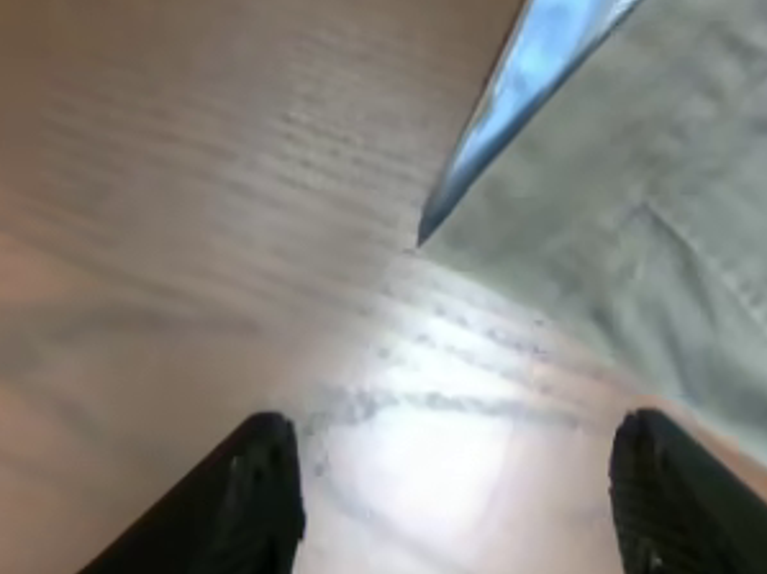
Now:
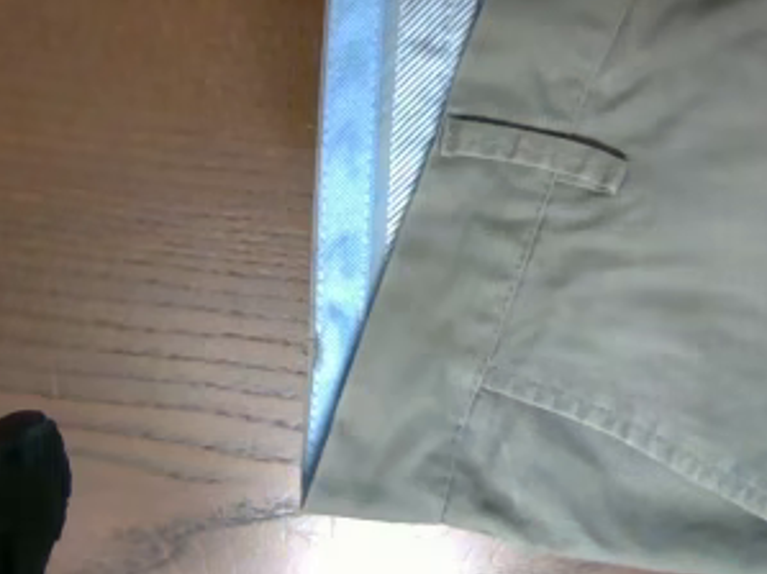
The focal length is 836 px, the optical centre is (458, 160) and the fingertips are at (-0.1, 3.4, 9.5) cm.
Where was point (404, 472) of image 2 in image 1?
[534, 251]
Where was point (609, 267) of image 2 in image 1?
out of view
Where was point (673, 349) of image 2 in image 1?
out of view
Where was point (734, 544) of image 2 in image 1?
out of view
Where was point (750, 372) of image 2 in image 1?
out of view
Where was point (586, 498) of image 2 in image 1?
[689, 346]
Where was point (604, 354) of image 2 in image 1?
out of view
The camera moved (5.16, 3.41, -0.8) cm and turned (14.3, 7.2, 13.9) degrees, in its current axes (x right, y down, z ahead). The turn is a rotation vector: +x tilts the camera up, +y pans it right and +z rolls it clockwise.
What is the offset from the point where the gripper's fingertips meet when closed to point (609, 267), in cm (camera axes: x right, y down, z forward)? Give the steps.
Match in image 1: out of view, so can't triangulate
Depth by eye: about 22.0 cm
Right of the camera = (x - centre x) * depth / focal length = (609 - 458) * 22.0 / 836 = 4.0 cm
Down from the camera = (y - centre y) * depth / focal length = (267 - 160) * 22.0 / 836 = 2.8 cm
Offset = (right, down, depth) - fingertips = (4.0, 2.8, 22.0) - (-0.1, 3.4, 9.5) = (4.1, -0.6, 12.5) cm
If I closed now, would that point be between the fingertips? no
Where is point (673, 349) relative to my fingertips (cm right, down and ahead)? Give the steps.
Match in image 1: out of view, so can't triangulate
Depth by eye: about 22.4 cm
Right of the camera = (x - centre x) * depth / focal length = (673 - 458) * 22.4 / 836 = 5.8 cm
Down from the camera = (y - centre y) * depth / focal length = (349 - 160) * 22.4 / 836 = 5.1 cm
Offset = (right, down, depth) - fingertips = (5.8, 5.1, 22.4) - (-0.1, 3.4, 9.5) = (5.9, 1.7, 12.9) cm
If I closed now, would that point be between the fingertips? no
